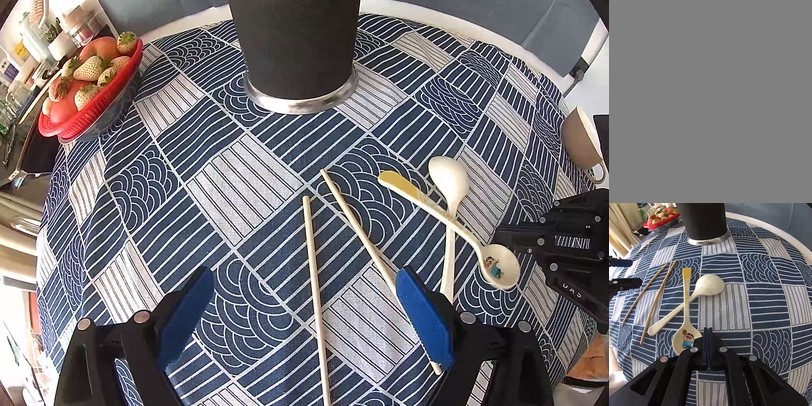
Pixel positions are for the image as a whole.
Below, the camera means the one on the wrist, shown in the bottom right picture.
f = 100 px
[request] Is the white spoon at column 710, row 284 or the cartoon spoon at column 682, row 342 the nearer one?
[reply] the cartoon spoon
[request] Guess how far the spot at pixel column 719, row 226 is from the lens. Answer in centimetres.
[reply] 16.2 cm
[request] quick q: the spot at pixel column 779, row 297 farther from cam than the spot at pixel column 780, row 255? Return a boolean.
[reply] false
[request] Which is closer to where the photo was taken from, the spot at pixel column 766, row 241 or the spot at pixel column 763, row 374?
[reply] the spot at pixel column 763, row 374
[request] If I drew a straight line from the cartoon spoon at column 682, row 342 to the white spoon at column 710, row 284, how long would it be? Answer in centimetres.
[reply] 9.1 cm
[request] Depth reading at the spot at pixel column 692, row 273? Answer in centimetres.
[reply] 17.0 cm
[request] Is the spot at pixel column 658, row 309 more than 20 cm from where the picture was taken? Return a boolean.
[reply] false
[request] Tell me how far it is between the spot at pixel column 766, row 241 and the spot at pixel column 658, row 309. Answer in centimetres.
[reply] 29.5 cm
